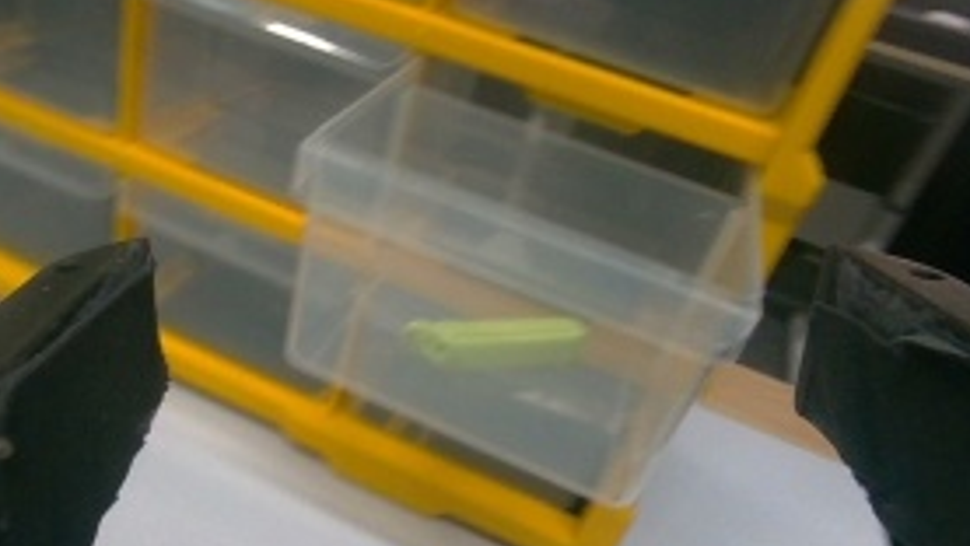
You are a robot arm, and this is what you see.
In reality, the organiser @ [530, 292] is 0.109 meters wide.
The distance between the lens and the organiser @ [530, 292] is 0.194 meters.
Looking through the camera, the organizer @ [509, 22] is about 0.257 meters away.
